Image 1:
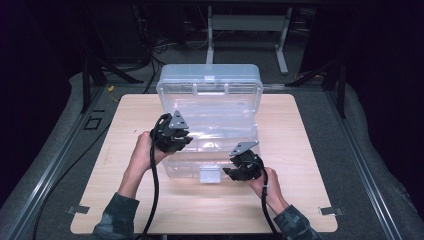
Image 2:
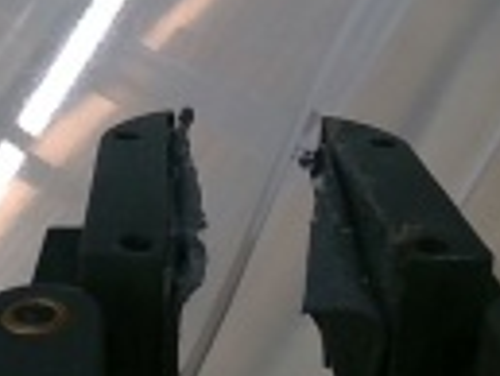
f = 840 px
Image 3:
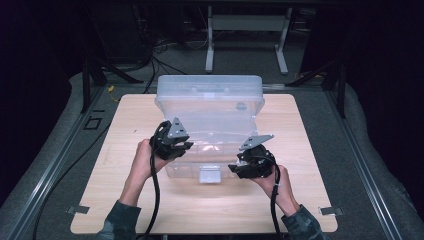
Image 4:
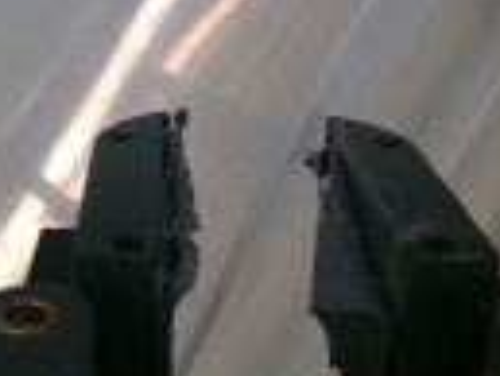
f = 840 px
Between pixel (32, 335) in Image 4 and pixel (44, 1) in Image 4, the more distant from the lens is pixel (44, 1) in Image 4.
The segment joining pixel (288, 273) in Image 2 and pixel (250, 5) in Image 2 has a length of 91 mm.
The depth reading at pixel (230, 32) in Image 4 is 277 mm.
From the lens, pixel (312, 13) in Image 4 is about 278 mm away.
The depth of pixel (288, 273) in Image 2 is 258 mm.
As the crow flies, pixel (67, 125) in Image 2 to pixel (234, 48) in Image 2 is 60 mm.
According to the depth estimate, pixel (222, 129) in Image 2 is 270 mm from the camera.
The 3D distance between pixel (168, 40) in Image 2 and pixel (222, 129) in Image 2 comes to 37 mm.
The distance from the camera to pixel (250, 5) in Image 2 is 281 mm.
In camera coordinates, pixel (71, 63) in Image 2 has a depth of 277 mm.
